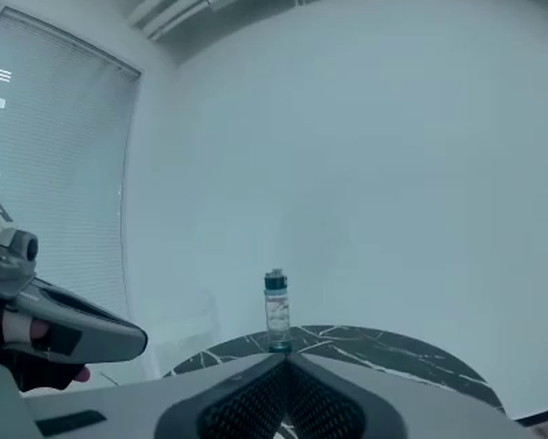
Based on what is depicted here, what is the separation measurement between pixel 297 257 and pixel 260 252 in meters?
0.188

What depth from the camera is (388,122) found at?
80.9 centimetres

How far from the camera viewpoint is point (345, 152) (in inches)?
34.58

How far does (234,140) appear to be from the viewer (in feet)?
3.724

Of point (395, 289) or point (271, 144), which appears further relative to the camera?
point (271, 144)

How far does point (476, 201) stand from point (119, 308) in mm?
1879

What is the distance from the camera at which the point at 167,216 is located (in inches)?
50.22

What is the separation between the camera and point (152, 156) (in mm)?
1402

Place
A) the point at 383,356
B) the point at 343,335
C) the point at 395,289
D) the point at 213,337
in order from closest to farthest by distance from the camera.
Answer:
the point at 383,356, the point at 343,335, the point at 395,289, the point at 213,337

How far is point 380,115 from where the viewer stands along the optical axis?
828 mm

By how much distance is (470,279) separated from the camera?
1.928ft

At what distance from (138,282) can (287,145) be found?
3.848 ft

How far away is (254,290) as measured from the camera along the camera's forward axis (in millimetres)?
965

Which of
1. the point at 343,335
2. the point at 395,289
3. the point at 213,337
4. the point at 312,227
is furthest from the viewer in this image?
the point at 213,337

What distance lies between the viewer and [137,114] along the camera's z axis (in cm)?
125.9

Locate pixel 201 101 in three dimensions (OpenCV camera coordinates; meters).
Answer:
(-0.491, -0.800, 1.306)

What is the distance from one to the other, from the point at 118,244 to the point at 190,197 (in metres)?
0.528

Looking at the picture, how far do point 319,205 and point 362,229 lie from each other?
0.215m

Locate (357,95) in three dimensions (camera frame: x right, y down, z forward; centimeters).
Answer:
(38.1, -60.4, 88.2)

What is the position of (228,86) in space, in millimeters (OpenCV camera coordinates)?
(-292, -845, 1221)

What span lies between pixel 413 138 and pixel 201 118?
1.211 m

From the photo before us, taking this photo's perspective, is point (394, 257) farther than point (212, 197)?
No

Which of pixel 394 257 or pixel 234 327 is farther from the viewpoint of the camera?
pixel 234 327
